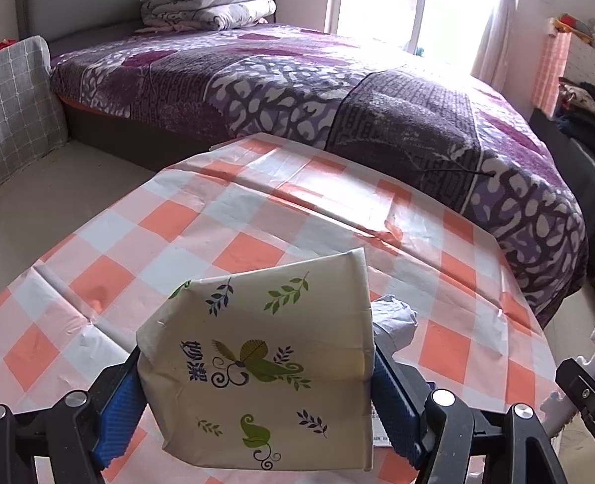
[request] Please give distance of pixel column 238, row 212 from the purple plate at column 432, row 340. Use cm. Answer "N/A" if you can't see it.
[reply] N/A
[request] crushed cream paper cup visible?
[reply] Yep.
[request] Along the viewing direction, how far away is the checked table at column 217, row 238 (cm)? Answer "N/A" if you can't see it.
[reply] 32.7 centimetres.
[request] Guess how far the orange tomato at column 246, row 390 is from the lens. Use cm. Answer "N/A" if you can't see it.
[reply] N/A
